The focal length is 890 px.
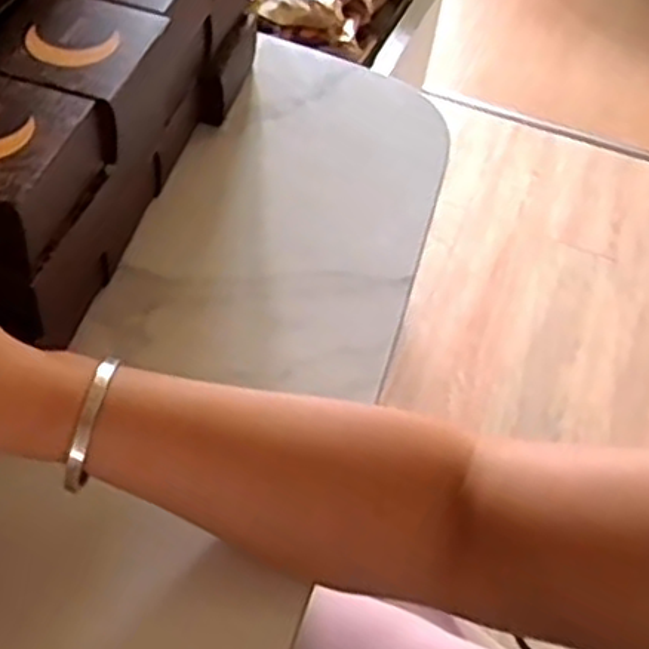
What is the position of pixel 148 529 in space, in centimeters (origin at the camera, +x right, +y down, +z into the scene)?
(-9.1, 10.5, 46.1)

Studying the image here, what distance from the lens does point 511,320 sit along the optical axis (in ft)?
4.89

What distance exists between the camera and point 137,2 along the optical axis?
1.644 ft

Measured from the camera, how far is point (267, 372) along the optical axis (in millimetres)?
517

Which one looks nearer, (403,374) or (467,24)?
(403,374)

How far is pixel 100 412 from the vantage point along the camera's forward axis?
0.39 m

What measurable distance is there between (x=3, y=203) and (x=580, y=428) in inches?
45.39

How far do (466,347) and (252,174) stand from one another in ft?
2.89

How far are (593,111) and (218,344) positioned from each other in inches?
61.21

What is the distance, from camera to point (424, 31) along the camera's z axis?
39.85 inches

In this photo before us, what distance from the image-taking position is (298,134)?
644 millimetres

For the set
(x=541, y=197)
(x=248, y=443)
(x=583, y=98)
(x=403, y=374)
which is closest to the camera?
(x=248, y=443)

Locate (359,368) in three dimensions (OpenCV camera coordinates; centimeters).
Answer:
(2.0, 2.5, 52.5)

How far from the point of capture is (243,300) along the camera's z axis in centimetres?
55.0

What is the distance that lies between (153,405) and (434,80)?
157.1 centimetres

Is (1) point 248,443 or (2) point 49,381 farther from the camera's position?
(1) point 248,443

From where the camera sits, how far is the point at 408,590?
1.442ft

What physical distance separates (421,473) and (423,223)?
219 mm

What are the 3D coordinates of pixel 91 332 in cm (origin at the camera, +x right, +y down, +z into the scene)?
(-14.0, 0.5, 52.7)

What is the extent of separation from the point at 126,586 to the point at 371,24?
668mm

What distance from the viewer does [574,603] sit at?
1.305ft

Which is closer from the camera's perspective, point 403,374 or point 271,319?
point 271,319

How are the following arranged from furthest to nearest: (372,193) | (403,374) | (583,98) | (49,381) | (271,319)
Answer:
1. (583,98)
2. (403,374)
3. (372,193)
4. (271,319)
5. (49,381)
